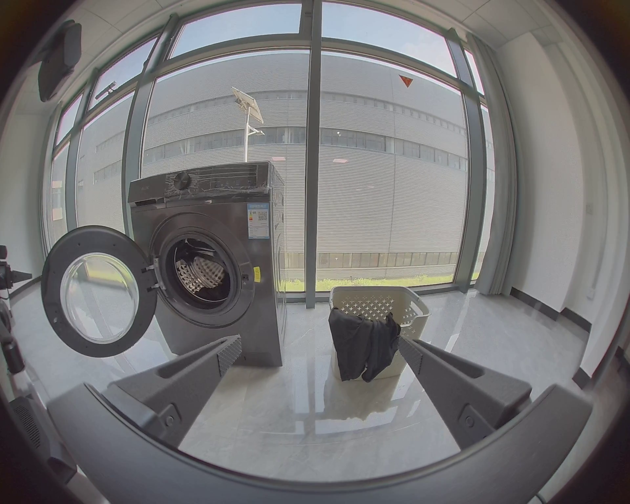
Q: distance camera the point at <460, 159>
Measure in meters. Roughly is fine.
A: 1.11 meters
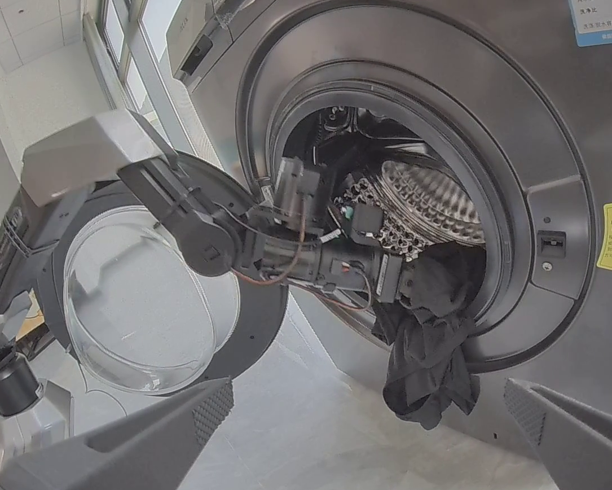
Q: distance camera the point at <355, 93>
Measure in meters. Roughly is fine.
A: 0.22 meters
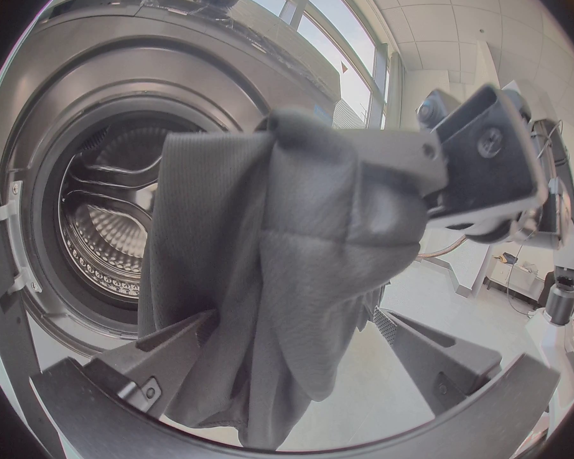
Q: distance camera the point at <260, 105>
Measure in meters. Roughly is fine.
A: 0.20 meters
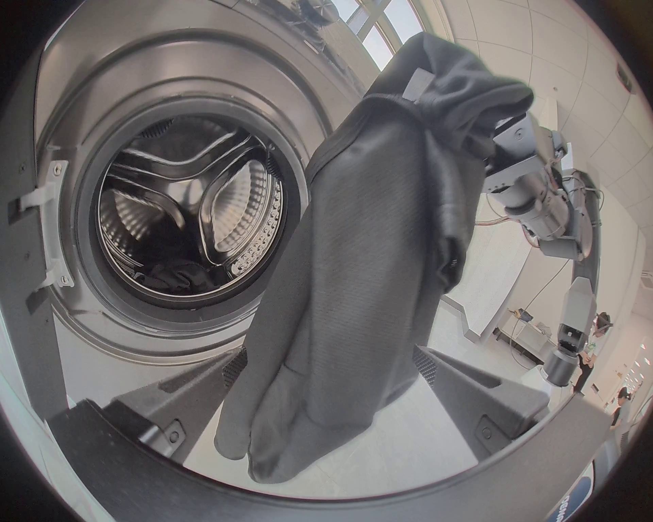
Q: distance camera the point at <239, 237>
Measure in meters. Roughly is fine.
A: 0.52 meters
